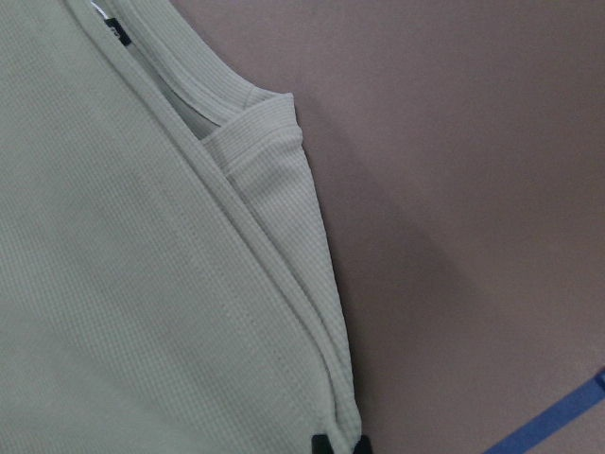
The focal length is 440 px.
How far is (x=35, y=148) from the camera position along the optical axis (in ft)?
0.693

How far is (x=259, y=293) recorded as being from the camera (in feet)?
0.608

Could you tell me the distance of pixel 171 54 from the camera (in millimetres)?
208

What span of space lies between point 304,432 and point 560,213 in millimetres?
144

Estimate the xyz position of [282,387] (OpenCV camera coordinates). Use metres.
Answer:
(-0.009, 0.065, 0.176)

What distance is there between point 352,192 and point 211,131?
0.072 m

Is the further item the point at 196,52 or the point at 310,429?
the point at 196,52

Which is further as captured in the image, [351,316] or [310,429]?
[351,316]

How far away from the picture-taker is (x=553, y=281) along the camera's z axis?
19.3 cm

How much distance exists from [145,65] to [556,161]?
0.642 ft

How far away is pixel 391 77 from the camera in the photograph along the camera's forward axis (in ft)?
0.663

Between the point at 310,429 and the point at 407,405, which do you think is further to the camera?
the point at 407,405

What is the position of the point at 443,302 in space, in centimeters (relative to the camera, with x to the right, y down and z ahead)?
(6.3, 3.5, 19.7)

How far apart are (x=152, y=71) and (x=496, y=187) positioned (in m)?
0.170

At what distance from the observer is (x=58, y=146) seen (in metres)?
0.209

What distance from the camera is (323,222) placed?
0.203 metres

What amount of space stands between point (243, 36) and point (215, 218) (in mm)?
90

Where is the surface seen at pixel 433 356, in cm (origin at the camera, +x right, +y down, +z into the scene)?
(5.9, 5.9, 19.7)

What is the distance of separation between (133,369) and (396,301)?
0.119 meters

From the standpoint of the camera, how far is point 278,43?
0.208 metres

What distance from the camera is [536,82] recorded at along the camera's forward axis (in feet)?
0.642
